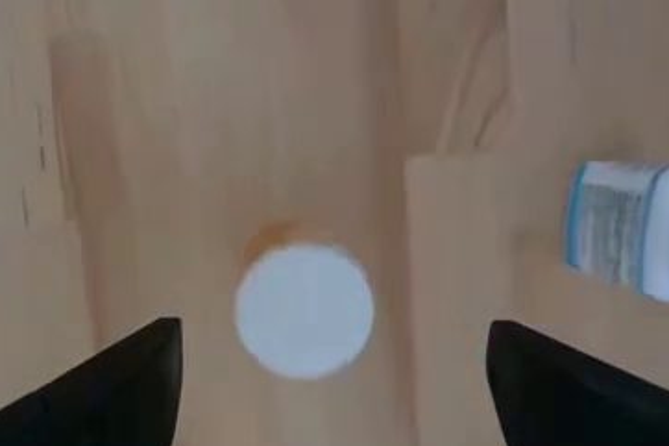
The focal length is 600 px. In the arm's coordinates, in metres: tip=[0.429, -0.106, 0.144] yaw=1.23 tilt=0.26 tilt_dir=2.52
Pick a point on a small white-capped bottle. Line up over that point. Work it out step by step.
Small white-capped bottle: at (305, 306)
Spot straight below the gripper: (305, 281)
Offset right in the image ≈ 0.000 m
Offset up in the image ≈ -0.009 m
Image right, in the arm's axes = (cos(yaw), sin(yaw)) = (cos(1.23), sin(1.23)) = (0.334, 0.942)
Image up, in the arm's axes = (-sin(yaw), cos(yaw)) = (-0.942, 0.334)
Move = offset right * image right + offset up * image up = 0.000 * (0.334, 0.942) + (-0.009) * (-0.942, 0.334) = (0.008, -0.003) m
Goal = tip + move = (0.429, -0.106) + (0.008, -0.003) = (0.437, -0.109) m
Length of the move = sqrt(0.008^2 + (-0.003)^2) = 0.009 m
Already lined up (within 0.02 m)? 0.009 < 0.02, so yes
